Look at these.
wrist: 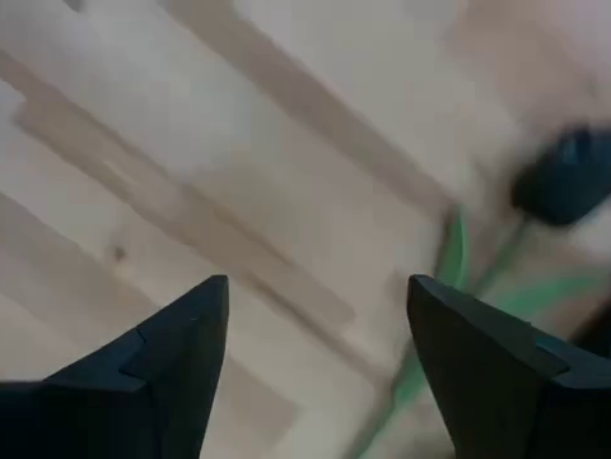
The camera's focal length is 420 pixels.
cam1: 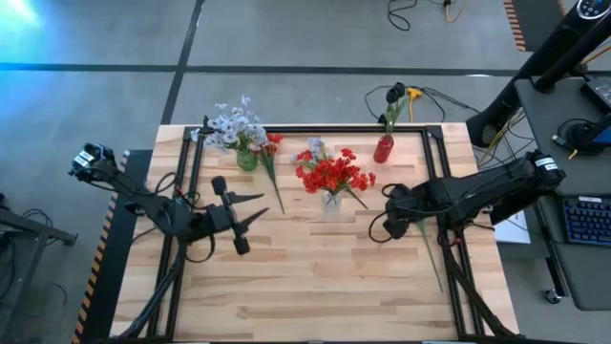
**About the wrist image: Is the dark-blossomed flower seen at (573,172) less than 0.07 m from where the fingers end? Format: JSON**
{"value": false}

